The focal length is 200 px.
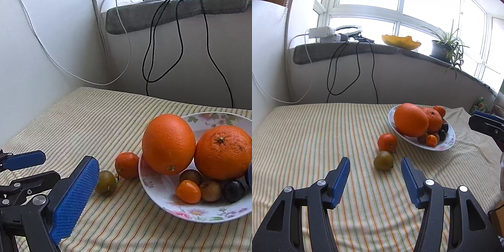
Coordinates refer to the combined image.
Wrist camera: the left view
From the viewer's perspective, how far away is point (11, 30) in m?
0.392

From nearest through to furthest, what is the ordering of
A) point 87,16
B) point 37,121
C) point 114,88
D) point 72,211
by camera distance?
1. point 72,211
2. point 37,121
3. point 87,16
4. point 114,88

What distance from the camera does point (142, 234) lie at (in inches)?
7.90

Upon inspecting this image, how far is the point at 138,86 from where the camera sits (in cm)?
62.1

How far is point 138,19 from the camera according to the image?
19.15 inches

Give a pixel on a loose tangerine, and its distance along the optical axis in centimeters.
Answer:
(126, 165), 25.7 centimeters

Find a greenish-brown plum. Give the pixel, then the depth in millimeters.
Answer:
(106, 183), 252 millimeters

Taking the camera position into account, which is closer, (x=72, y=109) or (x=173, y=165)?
(x=173, y=165)

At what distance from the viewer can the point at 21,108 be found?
0.474 meters

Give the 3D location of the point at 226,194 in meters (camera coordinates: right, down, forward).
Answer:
(0.102, 0.076, 0.181)

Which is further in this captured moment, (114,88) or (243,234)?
(114,88)

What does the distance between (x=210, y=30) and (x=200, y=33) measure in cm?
2.8

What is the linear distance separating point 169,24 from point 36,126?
42.2 cm

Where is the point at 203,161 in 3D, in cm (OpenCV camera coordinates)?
(8.3, 4.0, 20.4)

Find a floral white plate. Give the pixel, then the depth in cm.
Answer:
[203,216], 17.1 cm

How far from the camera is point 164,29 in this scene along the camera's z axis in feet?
1.472

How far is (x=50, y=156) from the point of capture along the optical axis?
0.361 metres

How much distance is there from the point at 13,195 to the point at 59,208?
112mm

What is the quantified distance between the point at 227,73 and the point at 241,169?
0.323 metres

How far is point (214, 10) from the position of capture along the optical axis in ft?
1.140
